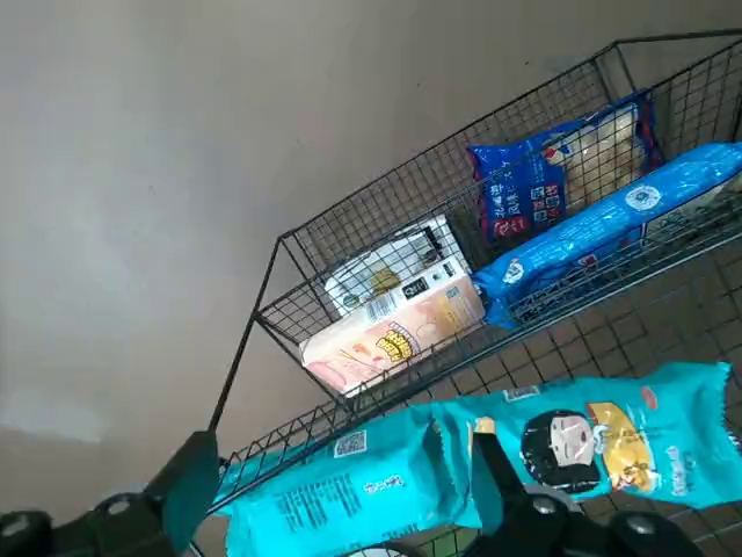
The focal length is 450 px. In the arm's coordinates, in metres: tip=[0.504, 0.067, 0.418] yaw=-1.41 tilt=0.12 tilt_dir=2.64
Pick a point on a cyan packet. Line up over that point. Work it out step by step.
Cyan packet: pixel (580, 446)
Where the gripper would land: (382, 289)
Offset right in the image ≈ 0.087 m
Offset up in the image ≈ -0.013 m
Image right, in the arm's axes = (cos(yaw), sin(yaw)) = (cos(-1.41), sin(-1.41)) = (0.160, -0.987)
Image up, in the arm's axes = (-sin(yaw), cos(yaw)) = (0.987, 0.160)
Move = offset right * image right + offset up * image up = 0.087 * (0.160, -0.987) + (-0.013) * (0.987, 0.160) = (0.001, -0.088) m
Goal = tip + move = (0.504, 0.067) + (0.001, -0.088) = (0.505, -0.021) m
Distance to move = sqrt(0.001^2 + (-0.088)^2) = 0.088 m
Lined up already (within 0.02 m)? 0.088 >= 0.02, so no
